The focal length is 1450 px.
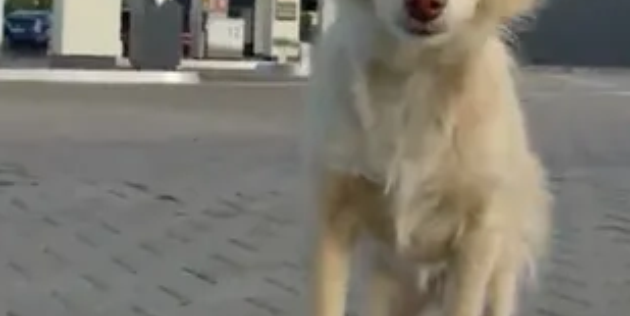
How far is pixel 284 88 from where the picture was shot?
24.2m

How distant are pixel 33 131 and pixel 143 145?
66.7 inches

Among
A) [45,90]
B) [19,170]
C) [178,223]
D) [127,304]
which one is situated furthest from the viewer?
[45,90]

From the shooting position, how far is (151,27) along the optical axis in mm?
29409

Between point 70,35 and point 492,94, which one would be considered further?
point 70,35

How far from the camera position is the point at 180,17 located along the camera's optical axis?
29.7m

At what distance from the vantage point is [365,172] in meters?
3.26

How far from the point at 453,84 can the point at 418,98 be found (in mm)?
97

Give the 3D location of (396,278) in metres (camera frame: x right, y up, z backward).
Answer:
(0.20, -0.30, -3.61)

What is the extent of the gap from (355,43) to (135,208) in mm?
4822

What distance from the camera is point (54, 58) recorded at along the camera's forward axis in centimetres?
2439

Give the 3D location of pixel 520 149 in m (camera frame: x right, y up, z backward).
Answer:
(0.50, 0.02, -3.49)

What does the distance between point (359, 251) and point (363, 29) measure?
63 cm

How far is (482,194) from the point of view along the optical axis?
131 inches

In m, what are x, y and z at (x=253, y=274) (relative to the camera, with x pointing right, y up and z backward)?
(-0.25, -0.48, -6.06)

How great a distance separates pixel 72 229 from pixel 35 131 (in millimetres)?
5997

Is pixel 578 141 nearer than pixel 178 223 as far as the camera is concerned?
No

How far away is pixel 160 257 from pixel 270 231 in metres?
0.95

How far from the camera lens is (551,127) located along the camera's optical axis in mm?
15422

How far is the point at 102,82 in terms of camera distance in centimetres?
2320

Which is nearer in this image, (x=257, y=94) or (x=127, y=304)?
(x=127, y=304)

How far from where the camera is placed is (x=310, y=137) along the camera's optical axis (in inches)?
134

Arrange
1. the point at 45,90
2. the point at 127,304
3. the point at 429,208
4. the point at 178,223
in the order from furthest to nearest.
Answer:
the point at 45,90, the point at 178,223, the point at 127,304, the point at 429,208
